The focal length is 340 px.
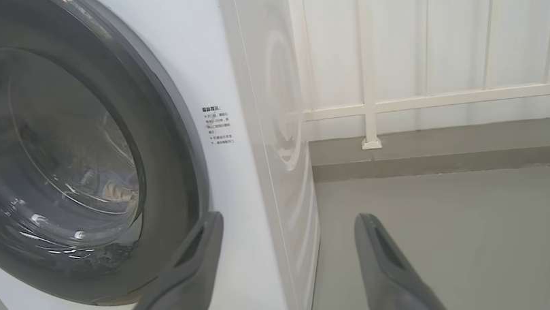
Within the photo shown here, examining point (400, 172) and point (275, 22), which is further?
point (400, 172)

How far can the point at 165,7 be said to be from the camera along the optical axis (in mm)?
337

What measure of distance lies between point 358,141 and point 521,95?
1.729ft

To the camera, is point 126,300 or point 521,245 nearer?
point 126,300

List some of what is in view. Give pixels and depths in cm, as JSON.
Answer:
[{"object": "white railing", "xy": [456, 90], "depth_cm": 108.7}]

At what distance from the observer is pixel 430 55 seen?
1049 millimetres

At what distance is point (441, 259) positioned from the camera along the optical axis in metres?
0.728

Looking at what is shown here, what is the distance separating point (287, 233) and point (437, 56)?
0.860 m

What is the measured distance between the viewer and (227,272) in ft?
1.528

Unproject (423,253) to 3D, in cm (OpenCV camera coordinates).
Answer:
(34.6, 23.0, 75.4)

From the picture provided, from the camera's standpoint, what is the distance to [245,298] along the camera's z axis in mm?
480

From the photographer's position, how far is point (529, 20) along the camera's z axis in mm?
974

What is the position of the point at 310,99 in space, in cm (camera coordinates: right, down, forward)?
(12.2, -19.2, 116.1)

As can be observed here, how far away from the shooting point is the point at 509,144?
3.317 feet

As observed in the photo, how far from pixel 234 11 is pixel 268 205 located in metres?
0.234

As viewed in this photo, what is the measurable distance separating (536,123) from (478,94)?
270 mm

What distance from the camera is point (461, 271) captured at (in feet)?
2.240

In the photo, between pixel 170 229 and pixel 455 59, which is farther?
pixel 455 59
